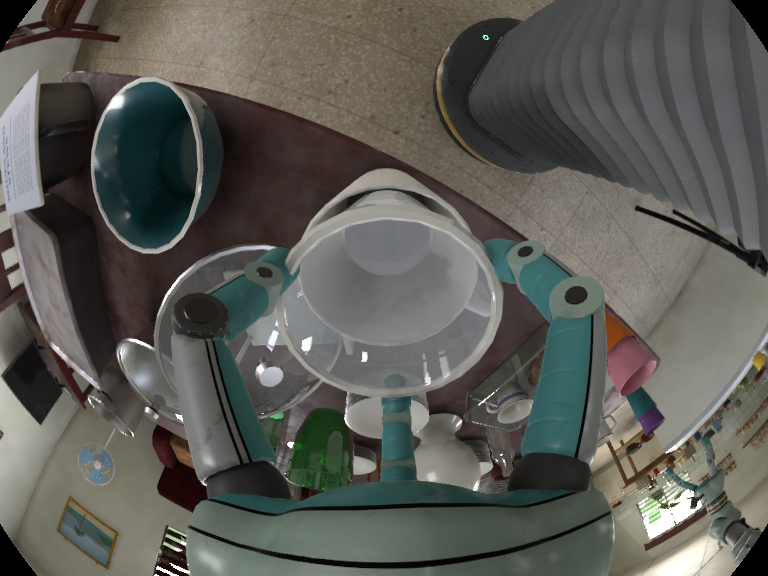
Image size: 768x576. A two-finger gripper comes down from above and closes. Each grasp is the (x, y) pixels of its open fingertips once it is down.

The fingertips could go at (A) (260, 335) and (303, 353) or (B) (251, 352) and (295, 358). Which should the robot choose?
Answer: B

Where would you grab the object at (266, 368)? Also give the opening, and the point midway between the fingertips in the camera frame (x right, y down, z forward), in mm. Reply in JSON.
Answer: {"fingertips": [[254, 352], [295, 370]], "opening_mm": 51, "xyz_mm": [-124, 84, 285]}

